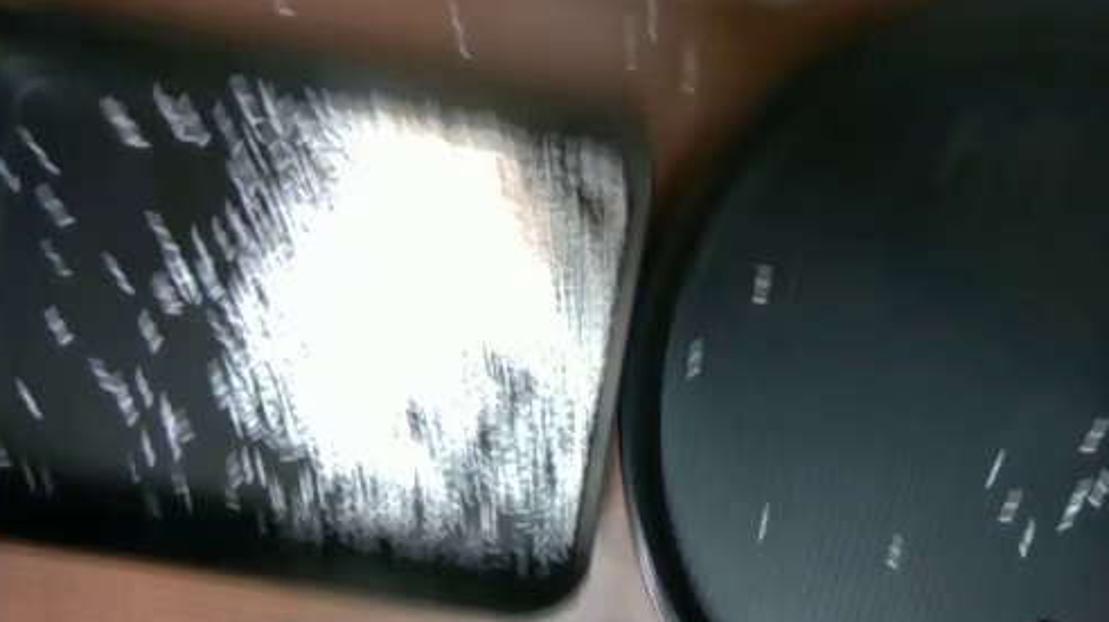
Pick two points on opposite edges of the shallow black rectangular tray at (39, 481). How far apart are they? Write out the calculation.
True span ~ 20.3 cm
Edge pixels: (225, 568), (300, 55)
Span in pixels = sqrt((300 - 225)**2 + (568 - 55)**2) = 518 px
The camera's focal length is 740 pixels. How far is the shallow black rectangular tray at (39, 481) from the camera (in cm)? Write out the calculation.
Distance = focal length * true span / span in pixels = 740 * 20.3 / 518 = 29.0 cm
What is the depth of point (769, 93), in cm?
29.1
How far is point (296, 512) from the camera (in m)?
0.293
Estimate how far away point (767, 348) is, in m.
0.295
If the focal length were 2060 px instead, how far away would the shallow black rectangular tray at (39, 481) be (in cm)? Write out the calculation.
Distance = focal length * true span / span in pixels = 2060 * 20.3 / 518 = 80.7 cm
